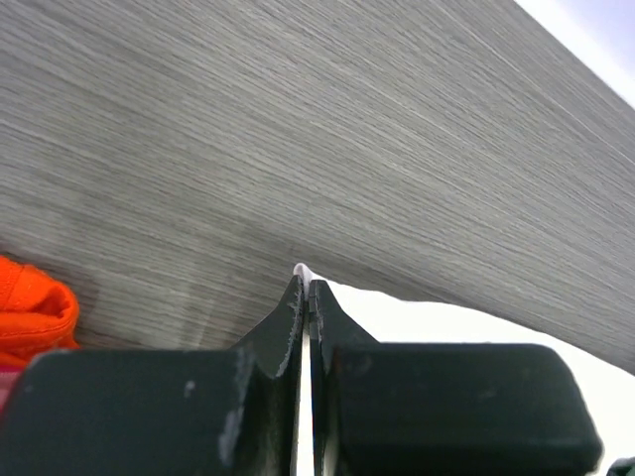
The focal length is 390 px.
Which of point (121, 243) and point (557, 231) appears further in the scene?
point (557, 231)

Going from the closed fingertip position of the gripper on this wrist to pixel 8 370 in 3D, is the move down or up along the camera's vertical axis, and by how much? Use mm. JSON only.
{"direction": "down", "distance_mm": 33}

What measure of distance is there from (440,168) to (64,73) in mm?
210

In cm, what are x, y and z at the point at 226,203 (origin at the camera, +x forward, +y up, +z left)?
(20.2, 1.9, 4.7)

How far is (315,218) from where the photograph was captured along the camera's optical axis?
0.22 meters

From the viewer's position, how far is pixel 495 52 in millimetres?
267

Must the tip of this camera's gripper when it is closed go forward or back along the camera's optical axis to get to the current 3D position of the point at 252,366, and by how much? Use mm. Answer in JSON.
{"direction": "back", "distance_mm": 113}

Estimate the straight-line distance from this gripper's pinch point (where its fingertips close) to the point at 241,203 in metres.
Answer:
0.08

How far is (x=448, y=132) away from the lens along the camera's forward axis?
254mm

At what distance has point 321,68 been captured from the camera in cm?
21.8

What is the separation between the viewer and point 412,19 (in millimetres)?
240

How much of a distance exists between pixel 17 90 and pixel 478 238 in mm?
269

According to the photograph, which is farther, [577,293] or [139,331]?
[577,293]

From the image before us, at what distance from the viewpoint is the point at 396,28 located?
236 millimetres

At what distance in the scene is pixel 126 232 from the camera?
0.18 metres

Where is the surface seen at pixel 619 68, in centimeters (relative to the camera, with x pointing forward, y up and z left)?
(30.8, 13.7, -24.1)

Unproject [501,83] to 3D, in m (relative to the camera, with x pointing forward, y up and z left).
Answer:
(0.270, 0.110, -0.128)

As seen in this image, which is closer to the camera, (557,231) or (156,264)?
(156,264)

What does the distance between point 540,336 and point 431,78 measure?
0.21 metres

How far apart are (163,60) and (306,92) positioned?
7.4 cm

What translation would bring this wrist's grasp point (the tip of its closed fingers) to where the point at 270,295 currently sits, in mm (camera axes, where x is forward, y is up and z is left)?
(64, -12, 23)

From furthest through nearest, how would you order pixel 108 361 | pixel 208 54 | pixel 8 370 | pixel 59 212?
pixel 208 54 > pixel 59 212 > pixel 8 370 > pixel 108 361

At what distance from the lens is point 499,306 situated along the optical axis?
28.0 centimetres

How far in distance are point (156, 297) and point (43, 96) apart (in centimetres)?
10.2

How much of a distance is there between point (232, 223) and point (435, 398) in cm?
18.1

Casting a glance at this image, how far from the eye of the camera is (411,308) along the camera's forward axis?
0.815 feet

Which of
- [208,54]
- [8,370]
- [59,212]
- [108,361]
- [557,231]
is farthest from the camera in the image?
[557,231]
